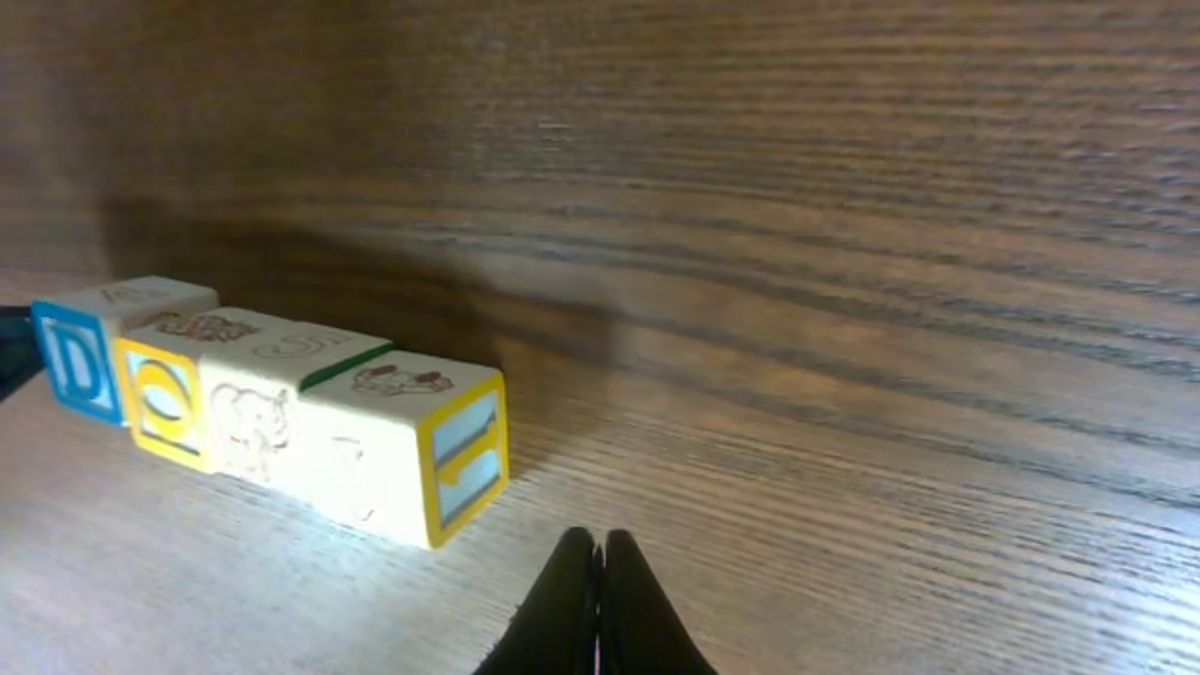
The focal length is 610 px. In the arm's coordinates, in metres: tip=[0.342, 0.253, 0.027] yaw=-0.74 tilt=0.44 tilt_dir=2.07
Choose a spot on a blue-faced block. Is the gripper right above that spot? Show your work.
Blue-faced block: pixel (85, 317)
Going straight down, the gripper lands at: (665, 458)
Error right in the image: about -0.139 m
Error up in the image: about 0.022 m
Image right, in the arm's axes = (cos(yaw), sin(yaw)) = (cos(-0.74), sin(-0.74)) = (0.738, -0.674)
Image up, in the arm's axes = (-sin(yaw), cos(yaw)) = (0.674, 0.738)
Move = error right * image right + error up * image up = -0.139 * (0.738, -0.674) + 0.022 * (0.674, 0.738) = (-0.088, 0.110) m
Goal = tip + move = (0.342, 0.253) + (-0.088, 0.110) = (0.254, 0.363) m
Distance to move = sqrt((-0.088)^2 + 0.110^2) = 0.141 m
Lined up (within 0.02 m)? 0.141 >= 0.02, so no
